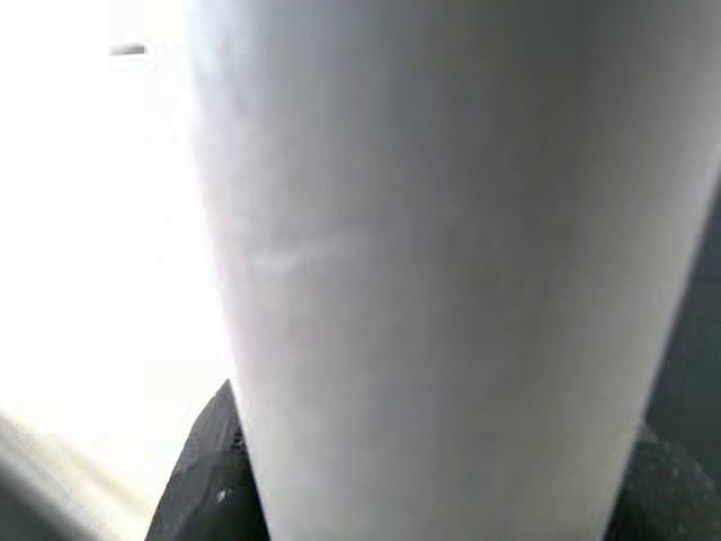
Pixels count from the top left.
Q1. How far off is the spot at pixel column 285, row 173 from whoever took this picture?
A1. 5 centimetres

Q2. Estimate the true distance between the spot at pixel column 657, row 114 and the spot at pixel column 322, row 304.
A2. 4 centimetres

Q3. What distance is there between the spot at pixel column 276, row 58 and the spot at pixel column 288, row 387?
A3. 4 centimetres

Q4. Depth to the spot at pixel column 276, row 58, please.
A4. 4 centimetres

